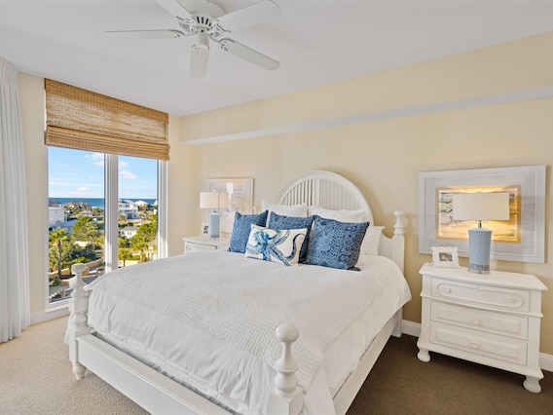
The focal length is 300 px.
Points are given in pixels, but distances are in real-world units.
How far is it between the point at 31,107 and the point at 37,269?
66.4 inches

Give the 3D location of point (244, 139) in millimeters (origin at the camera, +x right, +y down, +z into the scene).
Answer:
(-444, -957, 4226)

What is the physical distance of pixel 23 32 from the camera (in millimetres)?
2314

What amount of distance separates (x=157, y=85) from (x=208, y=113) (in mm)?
1014

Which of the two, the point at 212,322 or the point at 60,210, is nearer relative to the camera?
the point at 212,322

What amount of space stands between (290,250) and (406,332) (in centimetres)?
152

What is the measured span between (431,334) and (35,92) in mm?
4453

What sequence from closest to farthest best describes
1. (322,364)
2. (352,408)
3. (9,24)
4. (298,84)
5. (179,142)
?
(322,364) → (352,408) → (9,24) → (298,84) → (179,142)

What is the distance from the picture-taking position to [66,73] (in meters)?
3.05

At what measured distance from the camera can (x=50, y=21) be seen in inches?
85.3

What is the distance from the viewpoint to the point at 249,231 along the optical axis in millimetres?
3069

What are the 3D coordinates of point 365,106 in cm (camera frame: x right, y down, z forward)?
(89, -100, 293)

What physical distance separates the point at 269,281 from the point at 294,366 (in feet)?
2.90

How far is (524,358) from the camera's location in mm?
2057

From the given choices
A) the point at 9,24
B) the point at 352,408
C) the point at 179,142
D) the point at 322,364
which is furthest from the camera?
the point at 179,142

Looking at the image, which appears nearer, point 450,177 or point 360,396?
point 360,396

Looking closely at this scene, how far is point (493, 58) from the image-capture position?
2.32m

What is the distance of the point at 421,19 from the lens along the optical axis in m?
1.99

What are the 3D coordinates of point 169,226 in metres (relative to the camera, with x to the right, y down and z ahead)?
(-1.62, 0.29, 4.61)

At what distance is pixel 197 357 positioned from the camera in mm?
1479

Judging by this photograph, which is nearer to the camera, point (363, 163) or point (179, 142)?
point (363, 163)

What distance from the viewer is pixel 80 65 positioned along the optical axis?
2.85m

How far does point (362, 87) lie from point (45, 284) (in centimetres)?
396
